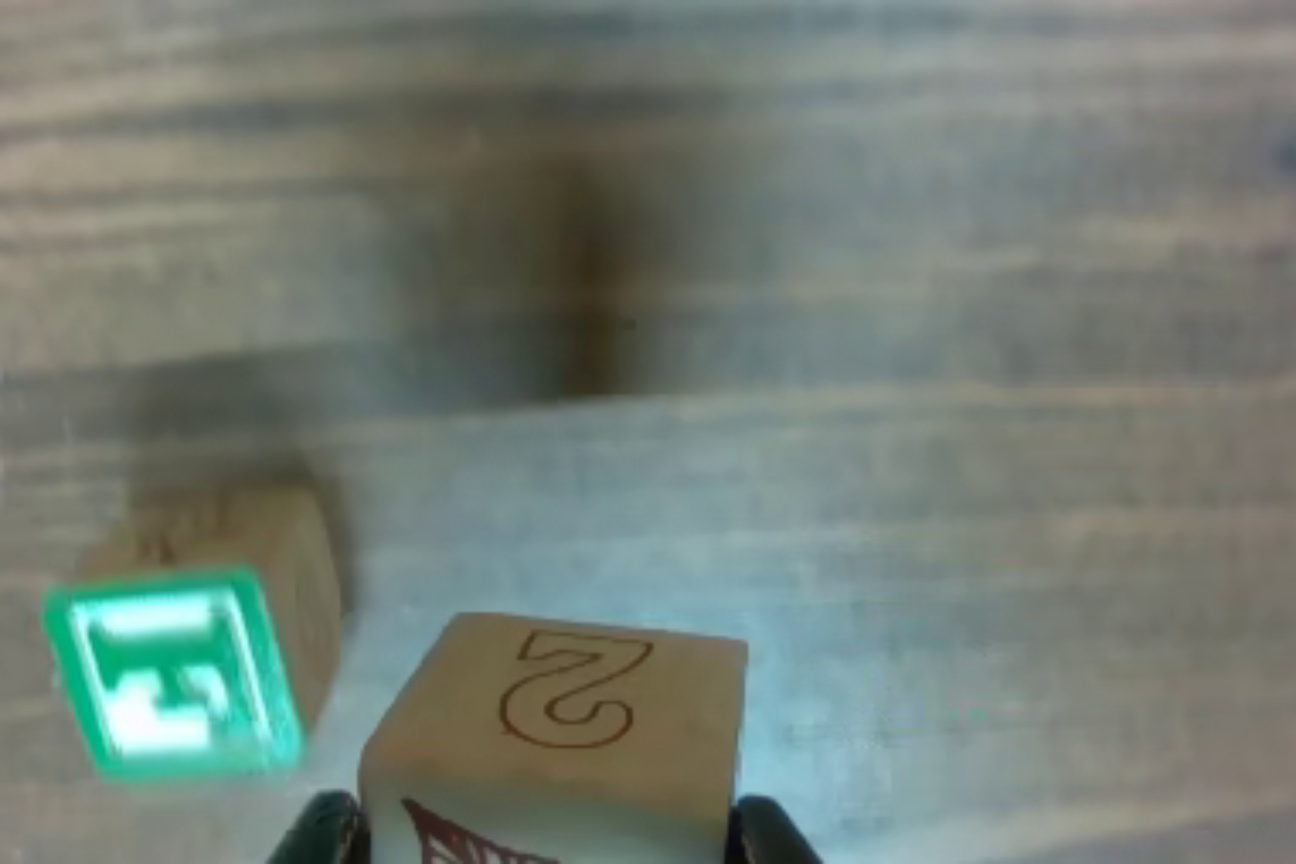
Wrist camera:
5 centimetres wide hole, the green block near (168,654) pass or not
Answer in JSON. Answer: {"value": true}
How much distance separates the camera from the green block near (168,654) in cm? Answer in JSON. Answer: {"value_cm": 14.0}
